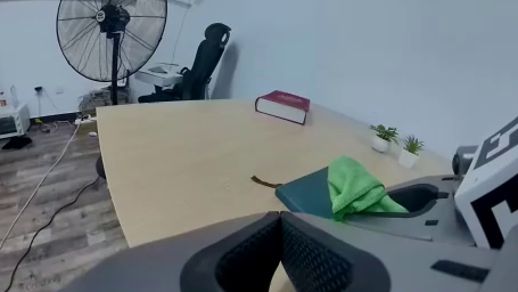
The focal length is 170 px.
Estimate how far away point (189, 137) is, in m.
0.312
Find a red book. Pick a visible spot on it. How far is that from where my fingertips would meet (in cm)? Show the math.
Where the fingertips would meet: at (289, 205), depth ≈ 11.0 cm
Red book: at (280, 105), depth ≈ 55.1 cm
Forward = object depth - fingertip depth = 55.1 - 11.0 = 44.1 cm
Right of the fingertips ≈ 0.1 cm
Down from the fingertips ≈ -11.9 cm
Straight-line distance = sqrt(forward^2 + right^2 + down^2) = sqrt(44.1^2 + 0.1^2 + (-11.9)^2) = 45.7 cm
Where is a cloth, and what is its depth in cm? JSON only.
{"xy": [356, 192], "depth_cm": 15.8}
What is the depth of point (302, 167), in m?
0.314
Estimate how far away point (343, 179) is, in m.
0.173
